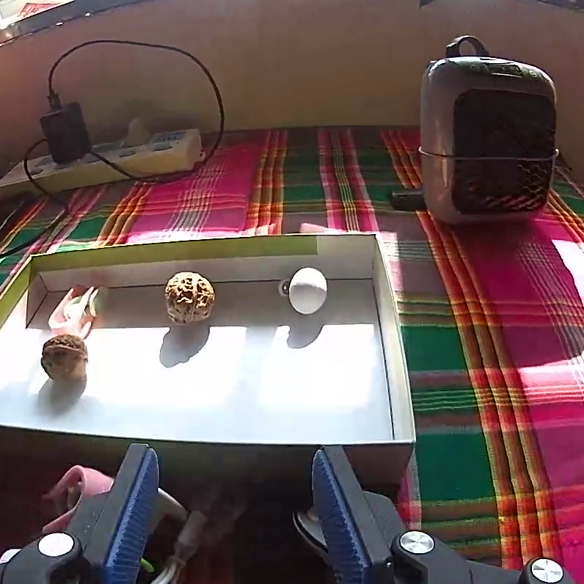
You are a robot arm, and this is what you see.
Prompt: Does the pale walnut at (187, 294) span more than 50 millimeters in width? (Y/N)
Response: N

Prompt: To reach where the white power strip sits, must the small grey fan heater move closer to the camera or farther from the camera?
Response: farther

Prompt: Relative to where the pale walnut is, is the white power strip farther from the lens or closer to it?
Response: farther

Prompt: Seen in the photo, is the small grey fan heater positioned left or right of the pale walnut?
Response: right

